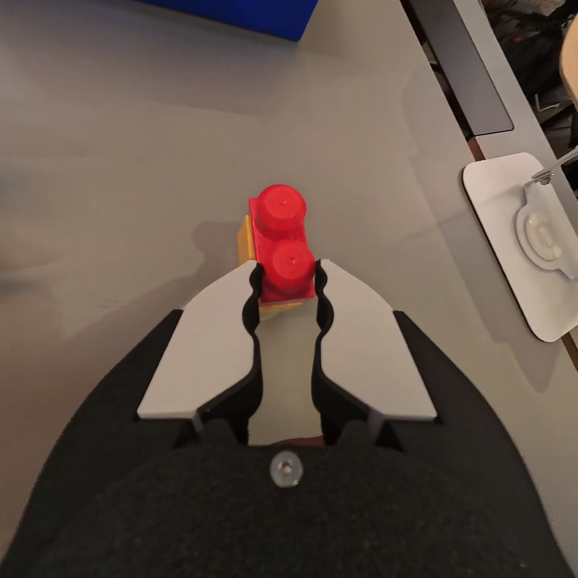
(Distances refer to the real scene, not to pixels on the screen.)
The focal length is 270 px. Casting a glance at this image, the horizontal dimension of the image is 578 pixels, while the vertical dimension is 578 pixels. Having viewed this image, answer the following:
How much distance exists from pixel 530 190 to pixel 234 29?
395 millimetres

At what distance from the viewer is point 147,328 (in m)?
0.18

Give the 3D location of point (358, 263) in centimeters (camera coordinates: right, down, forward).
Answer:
(6.4, -2.4, 24.7)

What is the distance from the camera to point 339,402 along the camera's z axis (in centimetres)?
6.9

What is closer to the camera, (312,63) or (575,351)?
(312,63)

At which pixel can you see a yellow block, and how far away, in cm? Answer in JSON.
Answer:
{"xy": [245, 243], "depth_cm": 18.0}

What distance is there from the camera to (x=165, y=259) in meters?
0.19

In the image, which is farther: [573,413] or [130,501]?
[573,413]

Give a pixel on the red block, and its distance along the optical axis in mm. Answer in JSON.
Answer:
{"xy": [281, 212], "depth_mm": 138}

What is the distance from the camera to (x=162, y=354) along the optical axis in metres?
0.08

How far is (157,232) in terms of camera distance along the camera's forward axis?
19.5 centimetres

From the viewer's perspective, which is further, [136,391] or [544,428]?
[544,428]

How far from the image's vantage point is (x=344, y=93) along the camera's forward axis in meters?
0.28

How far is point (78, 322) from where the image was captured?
170 millimetres

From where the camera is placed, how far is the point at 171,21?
0.23 meters

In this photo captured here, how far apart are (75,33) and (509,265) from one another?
0.46 metres

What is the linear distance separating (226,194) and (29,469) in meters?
0.21

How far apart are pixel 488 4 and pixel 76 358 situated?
3.12 meters

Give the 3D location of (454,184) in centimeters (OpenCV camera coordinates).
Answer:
(19.4, -12.3, 31.1)
